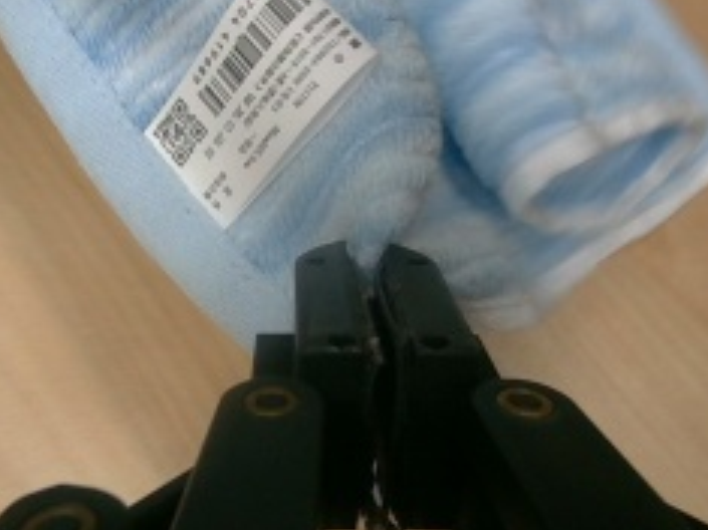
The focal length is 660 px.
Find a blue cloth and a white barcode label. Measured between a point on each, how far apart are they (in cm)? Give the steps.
Blue cloth: at (100, 4), depth ≈ 11.8 cm
White barcode label: at (284, 61), depth ≈ 11.4 cm
Offset across the image ≈ 3.5 cm
Depth offset = 11.8 - 11.4 = 0.4 cm
Straight-line distance = √(offset across the image² + depth offset²) = √(3.5² + 0.4²) = 3.5 cm
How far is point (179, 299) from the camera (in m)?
0.211
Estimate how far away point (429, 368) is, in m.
0.079
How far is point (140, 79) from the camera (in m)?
0.121
